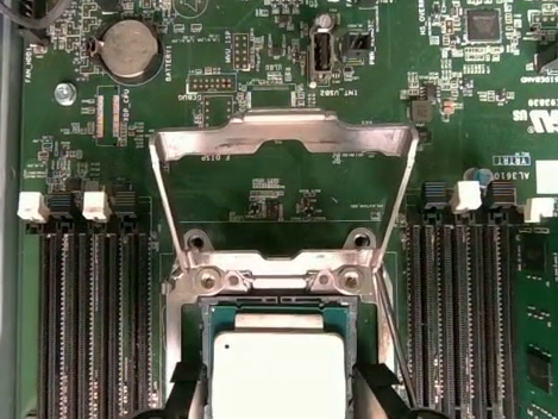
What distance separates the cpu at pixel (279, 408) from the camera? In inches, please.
Roughly 5.9 in from the viewpoint.

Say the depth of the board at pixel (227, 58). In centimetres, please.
About 16.2 cm.

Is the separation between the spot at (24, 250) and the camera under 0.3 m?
Yes.

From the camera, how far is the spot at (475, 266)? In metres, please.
It's about 0.158 m away.

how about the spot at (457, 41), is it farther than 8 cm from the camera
Yes.

